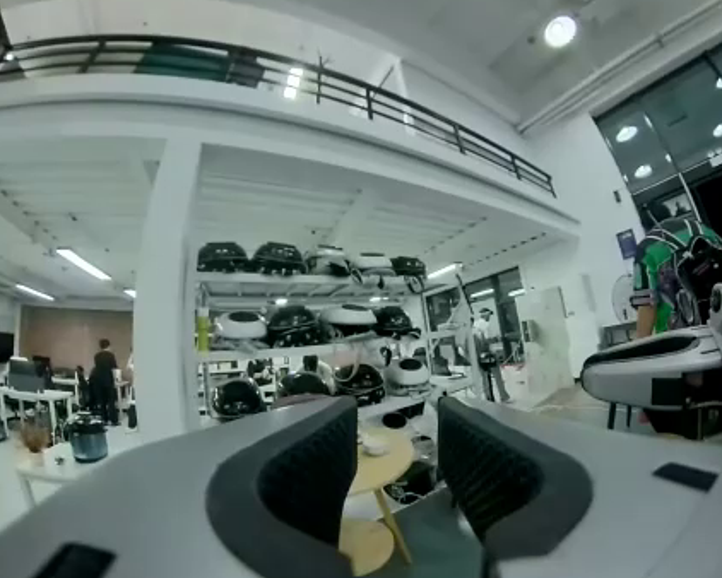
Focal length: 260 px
Could you work out the distance between pixel x=216, y=200 and pixel x=154, y=209 (metres)? Return JSON.
=> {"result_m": 1.34}
Where along the depth axis is pixel x=154, y=209, counting from the camera (metres)? Return JSON.
=> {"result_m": 1.16}
Let me know the depth of pixel x=397, y=60. In metres, please. Return JSON.
=> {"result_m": 2.88}
In the actual world, pixel x=192, y=344 is how far from pixel x=502, y=110 (metres)? Return JSON.
=> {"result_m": 5.54}
Is pixel x=502, y=110 less than 1.6 m out from the lens? Return JSON.
=> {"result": false}
